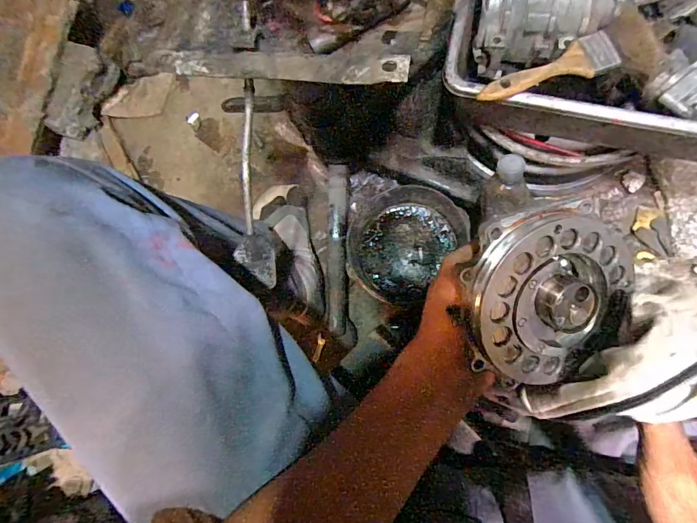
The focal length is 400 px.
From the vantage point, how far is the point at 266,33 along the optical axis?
0.355 meters

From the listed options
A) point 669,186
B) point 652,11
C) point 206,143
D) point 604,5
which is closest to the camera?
point 604,5

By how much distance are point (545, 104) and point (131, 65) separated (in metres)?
0.805

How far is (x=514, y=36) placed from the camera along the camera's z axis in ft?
1.575

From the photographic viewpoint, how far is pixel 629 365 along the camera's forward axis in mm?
209

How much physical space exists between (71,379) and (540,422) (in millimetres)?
526

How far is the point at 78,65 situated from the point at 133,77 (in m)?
0.093

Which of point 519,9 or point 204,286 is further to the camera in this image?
point 519,9

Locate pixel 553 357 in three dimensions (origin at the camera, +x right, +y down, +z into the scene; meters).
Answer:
(0.136, 0.064, 0.265)

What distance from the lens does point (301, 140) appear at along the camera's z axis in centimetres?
75.0

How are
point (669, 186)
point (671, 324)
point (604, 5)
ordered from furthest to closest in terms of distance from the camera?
point (669, 186) > point (604, 5) > point (671, 324)

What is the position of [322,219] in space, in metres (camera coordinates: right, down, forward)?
(-0.048, -0.078, 0.751)

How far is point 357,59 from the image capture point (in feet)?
1.043

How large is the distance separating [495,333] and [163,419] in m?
0.234

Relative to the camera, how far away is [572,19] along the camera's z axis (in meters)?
0.452

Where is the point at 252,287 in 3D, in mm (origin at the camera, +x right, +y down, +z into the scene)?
(-102, 28, 435)

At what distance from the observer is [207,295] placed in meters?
0.321

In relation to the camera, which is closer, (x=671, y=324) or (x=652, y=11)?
(x=671, y=324)

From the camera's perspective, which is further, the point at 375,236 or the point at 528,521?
the point at 375,236

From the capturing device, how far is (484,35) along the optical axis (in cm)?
47.4

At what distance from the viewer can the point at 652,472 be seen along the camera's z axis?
0.211m

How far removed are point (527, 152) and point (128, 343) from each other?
1.790 ft

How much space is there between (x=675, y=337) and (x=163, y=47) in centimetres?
99.5
